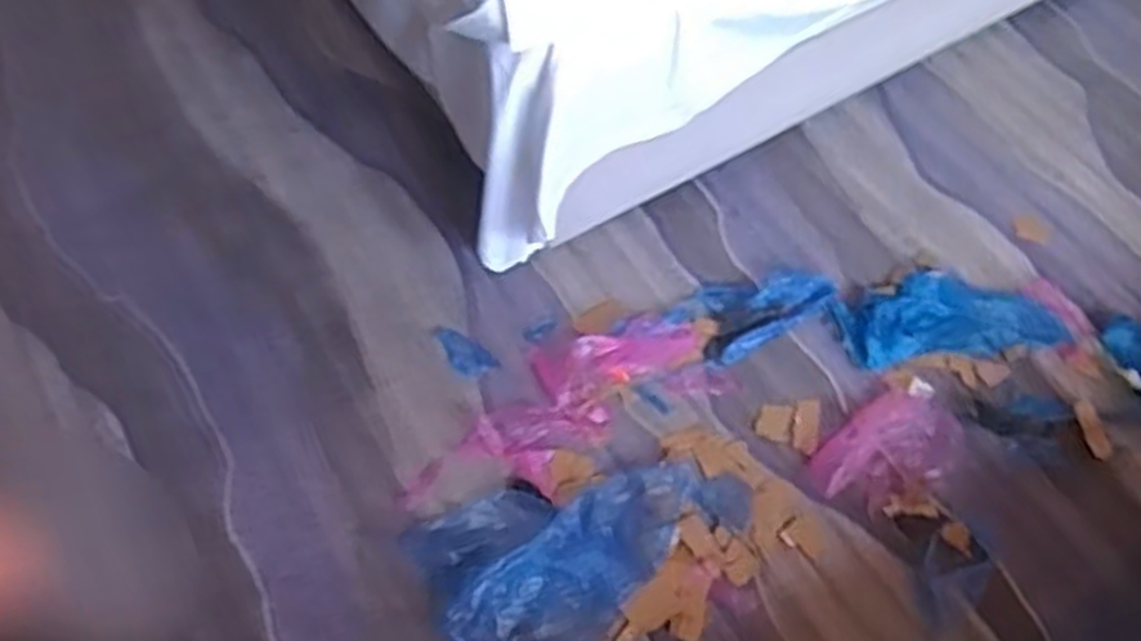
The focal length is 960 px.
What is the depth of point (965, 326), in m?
1.529
